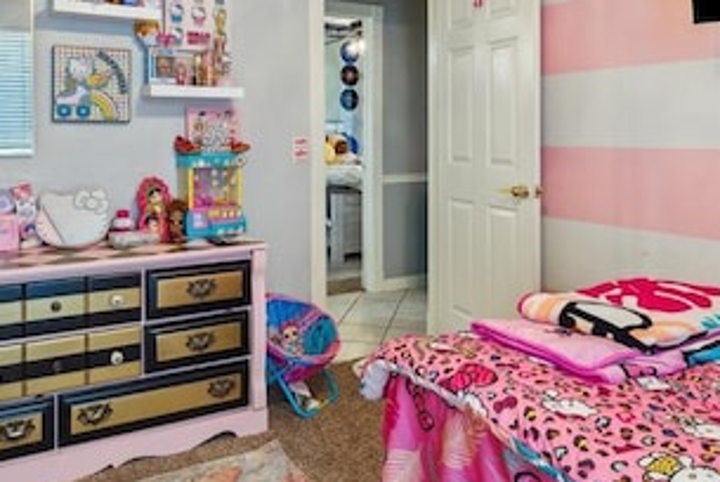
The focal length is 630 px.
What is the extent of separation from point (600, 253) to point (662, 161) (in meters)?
0.51

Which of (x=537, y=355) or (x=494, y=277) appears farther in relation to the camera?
(x=494, y=277)

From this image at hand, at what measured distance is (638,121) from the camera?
273 cm

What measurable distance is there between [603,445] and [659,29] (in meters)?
1.96

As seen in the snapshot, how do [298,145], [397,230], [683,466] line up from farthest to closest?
1. [397,230]
2. [298,145]
3. [683,466]

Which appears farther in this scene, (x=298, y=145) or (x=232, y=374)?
(x=298, y=145)

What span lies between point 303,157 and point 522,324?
1.61 metres

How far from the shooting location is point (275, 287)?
315 cm

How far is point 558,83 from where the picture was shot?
3029mm

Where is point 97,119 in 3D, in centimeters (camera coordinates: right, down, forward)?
(-112, -52, 252)

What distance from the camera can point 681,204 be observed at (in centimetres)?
264

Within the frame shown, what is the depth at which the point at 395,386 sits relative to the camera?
1816 millimetres

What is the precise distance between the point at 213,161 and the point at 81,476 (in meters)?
1.31

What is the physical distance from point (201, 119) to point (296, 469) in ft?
4.90

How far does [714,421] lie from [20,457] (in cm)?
205

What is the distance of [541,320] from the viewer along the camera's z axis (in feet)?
6.13

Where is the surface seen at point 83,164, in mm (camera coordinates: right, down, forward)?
(-1176, -329, 2538)

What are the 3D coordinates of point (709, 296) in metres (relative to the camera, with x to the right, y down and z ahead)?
(1.02, 0.14, 2.00)

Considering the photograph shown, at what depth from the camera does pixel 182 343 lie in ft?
8.04

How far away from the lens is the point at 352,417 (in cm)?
285

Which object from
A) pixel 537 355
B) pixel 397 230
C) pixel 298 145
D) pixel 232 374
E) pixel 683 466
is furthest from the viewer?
pixel 397 230

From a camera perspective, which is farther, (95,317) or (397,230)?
(397,230)

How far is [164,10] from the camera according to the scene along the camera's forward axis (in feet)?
8.53
